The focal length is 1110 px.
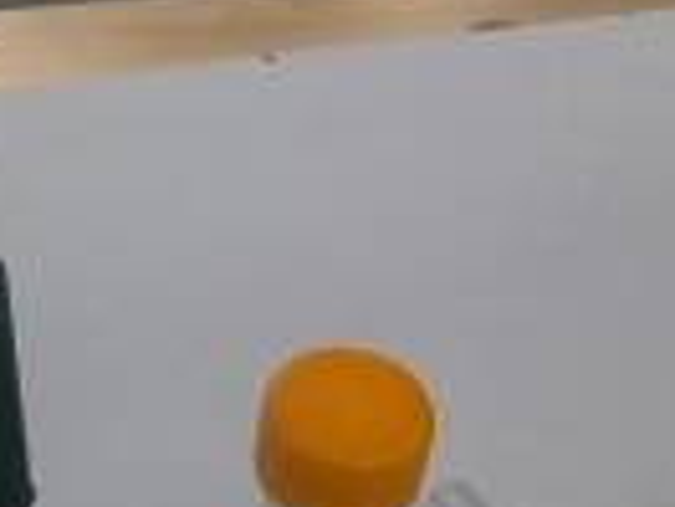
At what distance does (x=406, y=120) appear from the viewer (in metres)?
0.44

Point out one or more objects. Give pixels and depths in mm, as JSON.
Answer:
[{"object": "tube", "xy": [340, 432], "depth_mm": 128}]

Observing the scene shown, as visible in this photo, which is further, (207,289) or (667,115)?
(667,115)

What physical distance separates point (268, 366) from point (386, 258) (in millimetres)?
66

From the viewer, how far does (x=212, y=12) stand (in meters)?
0.53

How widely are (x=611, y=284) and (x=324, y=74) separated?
0.503 ft

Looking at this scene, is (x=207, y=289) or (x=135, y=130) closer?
(x=207, y=289)

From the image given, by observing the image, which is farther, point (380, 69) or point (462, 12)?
point (462, 12)

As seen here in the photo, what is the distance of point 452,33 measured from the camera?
0.51 m

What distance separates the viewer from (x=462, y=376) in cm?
32.0

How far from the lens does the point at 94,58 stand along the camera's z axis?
18.83 inches

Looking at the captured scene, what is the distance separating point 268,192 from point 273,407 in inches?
10.05

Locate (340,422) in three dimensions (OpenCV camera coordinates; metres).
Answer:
(0.000, 0.020, 0.129)

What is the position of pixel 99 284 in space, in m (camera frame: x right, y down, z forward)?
(-0.070, 0.009, 0.331)

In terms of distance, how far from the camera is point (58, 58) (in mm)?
474

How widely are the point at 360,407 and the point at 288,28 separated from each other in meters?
0.41

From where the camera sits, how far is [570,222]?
0.39 metres

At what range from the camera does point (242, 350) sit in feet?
1.04
